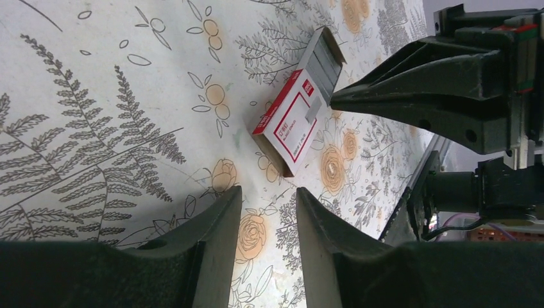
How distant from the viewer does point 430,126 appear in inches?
6.99

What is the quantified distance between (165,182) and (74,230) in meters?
0.037

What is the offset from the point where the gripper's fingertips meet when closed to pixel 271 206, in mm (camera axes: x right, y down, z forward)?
(1, 12, 25)

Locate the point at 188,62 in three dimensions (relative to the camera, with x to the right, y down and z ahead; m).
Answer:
(-0.042, -0.047, 0.137)

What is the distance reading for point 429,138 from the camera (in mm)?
508

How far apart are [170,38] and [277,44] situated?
0.271ft

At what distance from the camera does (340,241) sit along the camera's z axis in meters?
0.076

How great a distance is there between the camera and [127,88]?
114 mm

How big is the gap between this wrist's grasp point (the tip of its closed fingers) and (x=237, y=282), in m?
0.053

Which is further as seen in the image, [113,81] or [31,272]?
[113,81]

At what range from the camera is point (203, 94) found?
0.142 m

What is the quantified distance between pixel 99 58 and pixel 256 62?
9.0 cm

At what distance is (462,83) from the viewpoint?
0.463 ft

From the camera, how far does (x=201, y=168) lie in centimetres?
13.8

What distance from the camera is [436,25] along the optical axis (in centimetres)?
19.7

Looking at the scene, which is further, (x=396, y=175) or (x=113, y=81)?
(x=396, y=175)

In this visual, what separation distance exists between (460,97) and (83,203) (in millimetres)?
198

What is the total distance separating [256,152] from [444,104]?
0.117 metres

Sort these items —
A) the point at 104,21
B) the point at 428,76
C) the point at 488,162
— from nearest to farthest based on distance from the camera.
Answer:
the point at 104,21
the point at 428,76
the point at 488,162

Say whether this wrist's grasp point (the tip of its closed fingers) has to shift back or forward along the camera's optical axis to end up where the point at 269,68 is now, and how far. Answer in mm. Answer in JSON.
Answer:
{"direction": "forward", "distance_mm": 33}

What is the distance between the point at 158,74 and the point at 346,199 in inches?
7.44

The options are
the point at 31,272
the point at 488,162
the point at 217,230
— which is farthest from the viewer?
the point at 488,162

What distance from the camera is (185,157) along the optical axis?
13.2 cm

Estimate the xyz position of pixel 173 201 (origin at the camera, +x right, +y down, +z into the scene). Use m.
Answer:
(-0.046, 0.020, 0.126)

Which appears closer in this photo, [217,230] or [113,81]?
[217,230]

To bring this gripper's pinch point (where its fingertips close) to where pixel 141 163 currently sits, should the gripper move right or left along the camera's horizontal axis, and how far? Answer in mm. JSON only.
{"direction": "left", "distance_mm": 54}

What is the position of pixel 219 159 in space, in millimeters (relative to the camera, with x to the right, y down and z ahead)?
(-29, 1, 147)
